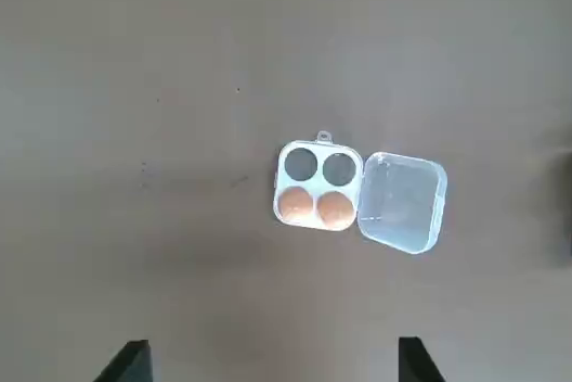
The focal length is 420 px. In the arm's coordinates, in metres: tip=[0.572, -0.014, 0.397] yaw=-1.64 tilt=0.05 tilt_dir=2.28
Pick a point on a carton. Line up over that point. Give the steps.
Carton: pixel (319, 183)
Spot straight below the gripper: (306, 195)
Offset right in the image ≈ 0.016 m
Offset up in the image ≈ 0.012 m
Image right, in the arm's axes = (cos(yaw), sin(yaw)) = (cos(-1.64), sin(-1.64)) = (-0.069, -0.998)
Image up, in the arm's axes = (-sin(yaw), cos(yaw)) = (0.998, -0.069)
Move = offset right × image right + offset up × image up = 0.016 × (-0.069, -0.998) + 0.012 × (0.998, -0.069) = (0.011, -0.017) m
Goal = tip + move = (0.572, -0.014) + (0.011, -0.017) = (0.583, -0.031) m
Length of the move = √(0.011² + (-0.017)²) = 0.02025 m
Lined up before the move (within 0.02 m)? 0.02025 ≥ 0.02, so no
